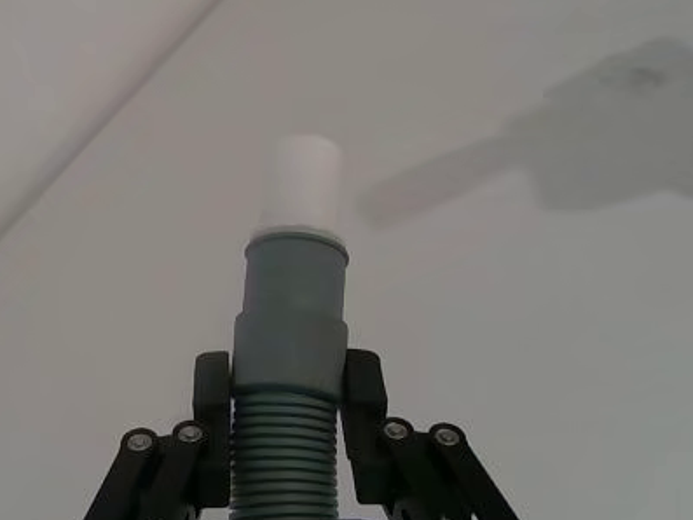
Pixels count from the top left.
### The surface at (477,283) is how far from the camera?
It's 33.3 cm away.

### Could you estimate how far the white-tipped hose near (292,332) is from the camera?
Looks like 16.0 cm.

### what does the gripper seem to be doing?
holding a hose, pointing its tip at a pale surface

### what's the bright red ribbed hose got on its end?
hose is grey-green, not red; white tip

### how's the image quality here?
Dim, low-contrast and a bit soft, with the tip blending into the pale background.

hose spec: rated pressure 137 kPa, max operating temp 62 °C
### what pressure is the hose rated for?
137 kPa

